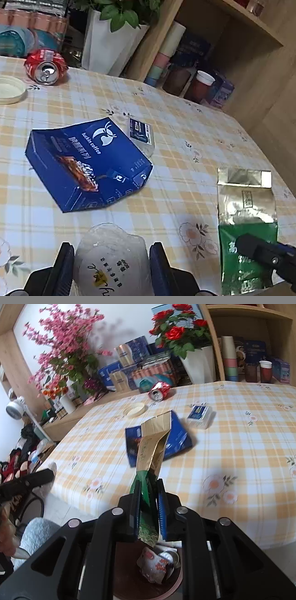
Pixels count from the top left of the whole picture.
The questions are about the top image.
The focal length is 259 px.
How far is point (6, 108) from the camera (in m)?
0.41
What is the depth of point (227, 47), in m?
0.88
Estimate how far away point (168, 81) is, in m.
0.80
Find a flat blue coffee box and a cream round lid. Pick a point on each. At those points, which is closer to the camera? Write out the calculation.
Flat blue coffee box: at (89, 166), depth ≈ 36.0 cm
Cream round lid: at (3, 89), depth ≈ 44.3 cm
Comparison: 36.0 < 44.3
Closer to the camera: flat blue coffee box
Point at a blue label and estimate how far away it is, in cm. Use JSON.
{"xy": [140, 130], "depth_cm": 45.5}
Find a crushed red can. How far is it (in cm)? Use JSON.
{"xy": [46, 67], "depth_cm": 48.3}
